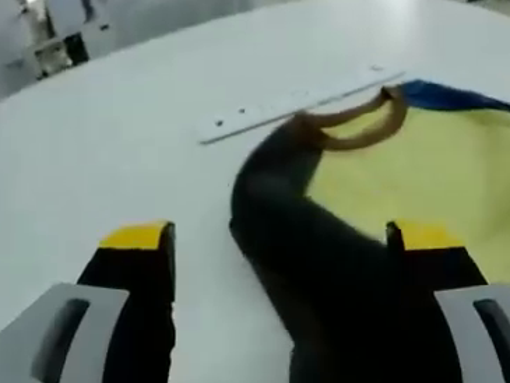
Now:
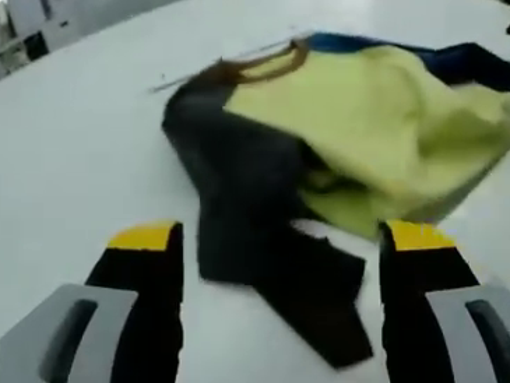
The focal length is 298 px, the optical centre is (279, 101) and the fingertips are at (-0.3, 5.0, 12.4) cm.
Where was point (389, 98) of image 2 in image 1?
out of view
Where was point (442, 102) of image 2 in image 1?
out of view
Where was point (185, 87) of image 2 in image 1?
[257, 154]
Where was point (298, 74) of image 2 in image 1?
[398, 140]
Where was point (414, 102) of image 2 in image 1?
out of view
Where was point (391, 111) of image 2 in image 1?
out of view
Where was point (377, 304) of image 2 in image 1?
out of view
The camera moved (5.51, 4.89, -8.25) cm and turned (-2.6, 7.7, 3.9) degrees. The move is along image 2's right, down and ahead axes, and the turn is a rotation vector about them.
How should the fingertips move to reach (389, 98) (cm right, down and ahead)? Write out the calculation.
In image 1: out of view, so can't triangulate
Estimated depth ≈ 28.3 cm
Right of the camera ≈ 11.0 cm
Down from the camera ≈ -0.3 cm
Offset = (right, down, depth) - fingertips = (11.0, -0.3, 28.3) - (-0.3, 5.0, 12.4) = (11.3, -5.3, 15.9) cm
If I closed now, would that point be between the fingertips? no
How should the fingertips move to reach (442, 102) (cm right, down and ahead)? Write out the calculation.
In image 1: out of view, so can't triangulate
Estimated depth ≈ 21.6 cm
Right of the camera ≈ 13.3 cm
Down from the camera ≈ 0.1 cm
Offset = (right, down, depth) - fingertips = (13.3, 0.1, 21.6) - (-0.3, 5.0, 12.4) = (13.6, -4.9, 9.2) cm
If I closed now, would that point be between the fingertips? no
